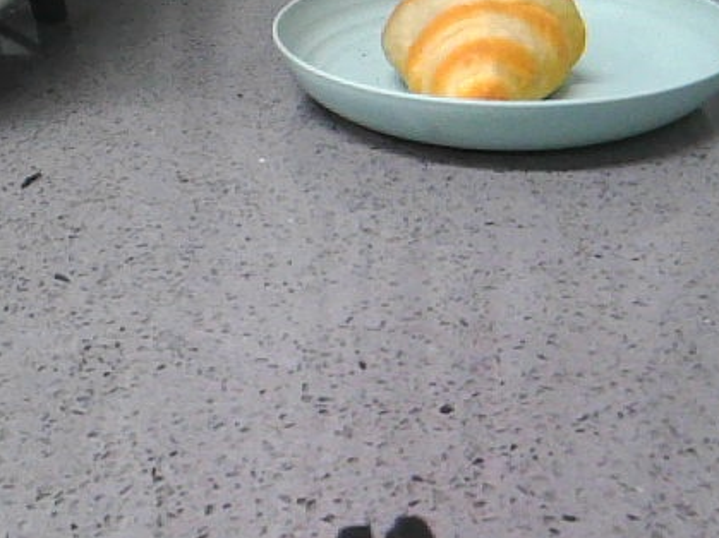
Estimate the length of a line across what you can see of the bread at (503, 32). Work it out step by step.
Actual size ≈ 8.5 cm
Edges: (383, 32), (586, 32)
Size in the image = 586 - 383 = 203 px
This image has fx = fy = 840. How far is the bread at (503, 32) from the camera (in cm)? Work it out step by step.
Distance from the camera = focal length * actual size / size in the image = 840 * 8.5 / 203 = 35.2 cm
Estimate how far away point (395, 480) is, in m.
0.189
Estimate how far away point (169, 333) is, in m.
0.234
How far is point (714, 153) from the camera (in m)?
0.323
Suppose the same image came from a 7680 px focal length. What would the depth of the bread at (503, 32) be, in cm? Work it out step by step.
Distance from the camera = focal length * actual size / size in the image = 7680 * 8.5 / 203 = 321.6 cm
